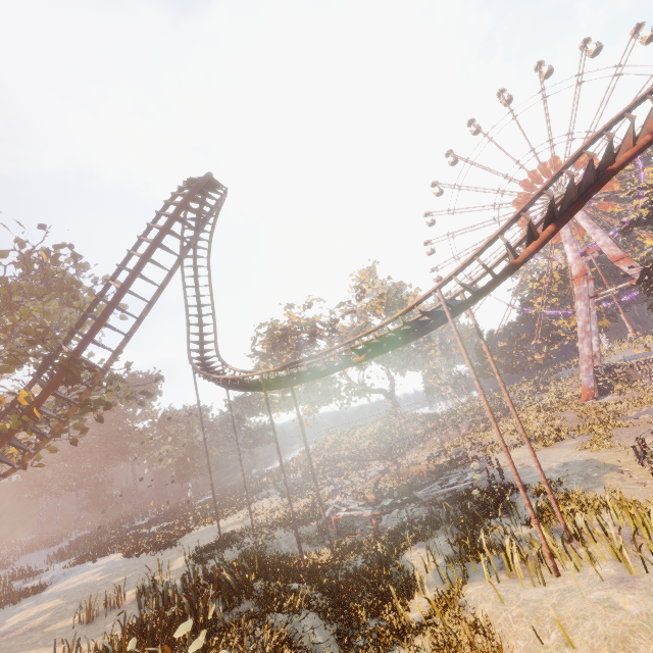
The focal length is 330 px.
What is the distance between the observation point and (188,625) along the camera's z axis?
708 cm

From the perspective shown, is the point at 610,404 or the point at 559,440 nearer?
the point at 559,440

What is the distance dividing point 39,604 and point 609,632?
28.9 metres

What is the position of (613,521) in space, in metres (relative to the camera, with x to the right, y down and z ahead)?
(10.21, 6.95, 11.61)

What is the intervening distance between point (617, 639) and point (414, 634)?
508 cm

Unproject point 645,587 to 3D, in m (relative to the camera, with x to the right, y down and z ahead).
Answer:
(7.24, 5.92, 7.41)

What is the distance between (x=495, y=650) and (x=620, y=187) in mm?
81115

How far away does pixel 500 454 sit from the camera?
26.9 metres

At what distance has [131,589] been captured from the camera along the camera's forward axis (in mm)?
18141

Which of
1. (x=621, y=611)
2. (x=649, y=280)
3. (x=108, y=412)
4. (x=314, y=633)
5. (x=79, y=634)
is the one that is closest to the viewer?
(x=621, y=611)

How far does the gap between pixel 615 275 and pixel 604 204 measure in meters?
25.7

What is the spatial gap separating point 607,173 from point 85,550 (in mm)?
54727

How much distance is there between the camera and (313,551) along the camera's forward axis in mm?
18969

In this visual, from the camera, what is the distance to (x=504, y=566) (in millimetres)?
11133

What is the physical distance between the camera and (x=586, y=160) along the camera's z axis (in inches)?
1763

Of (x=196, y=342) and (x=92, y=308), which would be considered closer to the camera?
(x=92, y=308)

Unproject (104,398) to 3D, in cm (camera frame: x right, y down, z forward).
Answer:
(-1250, 405, 1839)

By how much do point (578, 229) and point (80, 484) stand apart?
10457cm

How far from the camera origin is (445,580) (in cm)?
1136

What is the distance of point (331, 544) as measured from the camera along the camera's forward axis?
1644 centimetres

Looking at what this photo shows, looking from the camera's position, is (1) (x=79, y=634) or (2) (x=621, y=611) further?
(1) (x=79, y=634)

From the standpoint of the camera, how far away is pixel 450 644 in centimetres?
826

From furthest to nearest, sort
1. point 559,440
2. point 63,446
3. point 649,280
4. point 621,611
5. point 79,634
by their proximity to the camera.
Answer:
point 63,446 > point 649,280 > point 559,440 > point 79,634 > point 621,611
